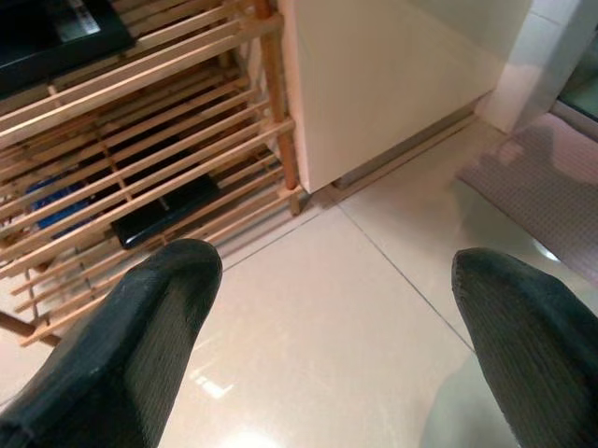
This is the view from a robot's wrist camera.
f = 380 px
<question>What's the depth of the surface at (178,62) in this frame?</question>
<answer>Estimated at 46.8 centimetres.</answer>
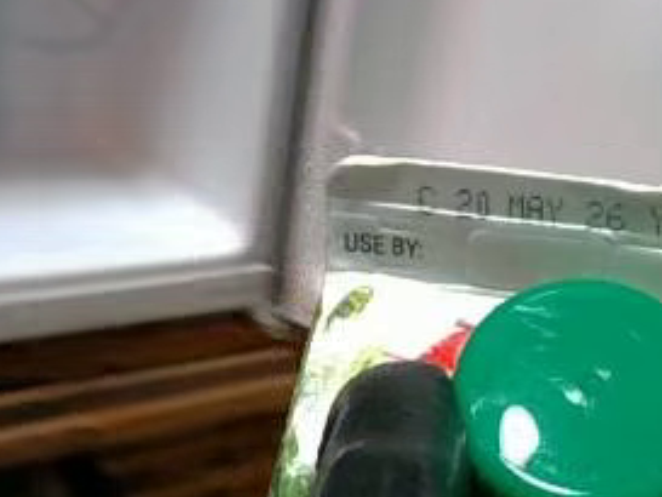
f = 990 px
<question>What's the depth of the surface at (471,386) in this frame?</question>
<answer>Estimated at 9.0 centimetres.</answer>
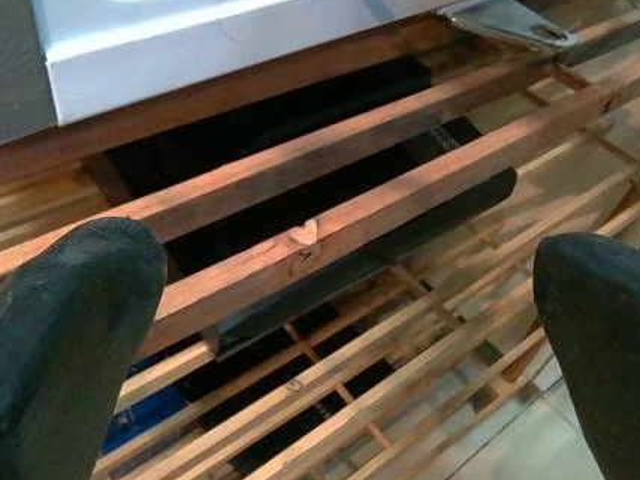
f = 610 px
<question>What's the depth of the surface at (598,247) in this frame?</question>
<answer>Estimated at 8.7 centimetres.</answer>
